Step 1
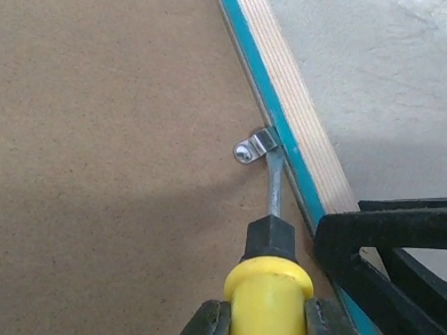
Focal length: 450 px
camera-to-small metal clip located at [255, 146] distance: 16.0 cm
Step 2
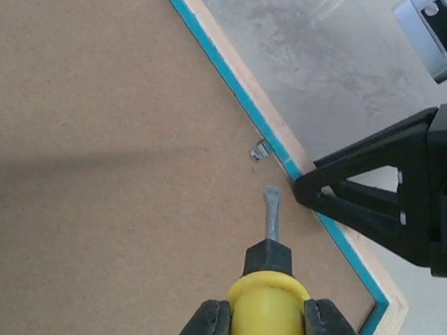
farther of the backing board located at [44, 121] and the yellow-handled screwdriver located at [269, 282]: the backing board
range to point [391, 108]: 36.9 cm
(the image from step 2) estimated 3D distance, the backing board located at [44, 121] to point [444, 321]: 28.4 cm
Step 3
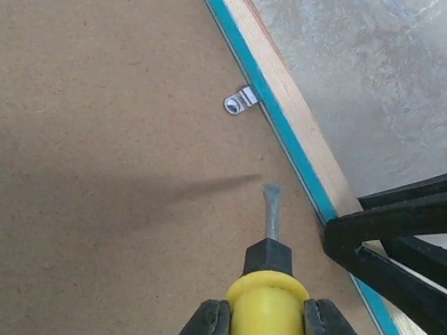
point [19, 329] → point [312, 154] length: 12.1 cm
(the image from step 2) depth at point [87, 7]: 23.2 cm
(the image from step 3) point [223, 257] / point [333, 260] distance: 4.9 cm
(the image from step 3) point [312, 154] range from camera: 18.5 cm
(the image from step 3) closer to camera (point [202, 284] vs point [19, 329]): point [19, 329]
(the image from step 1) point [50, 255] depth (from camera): 12.3 cm
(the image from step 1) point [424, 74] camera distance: 22.3 cm
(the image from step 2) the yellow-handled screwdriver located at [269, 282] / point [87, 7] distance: 19.1 cm
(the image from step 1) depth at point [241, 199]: 15.1 cm
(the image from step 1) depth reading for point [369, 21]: 22.1 cm
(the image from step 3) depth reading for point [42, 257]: 13.8 cm
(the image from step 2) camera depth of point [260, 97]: 26.9 cm
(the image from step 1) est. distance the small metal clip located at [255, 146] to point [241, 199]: 2.1 cm
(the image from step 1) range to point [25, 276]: 11.9 cm
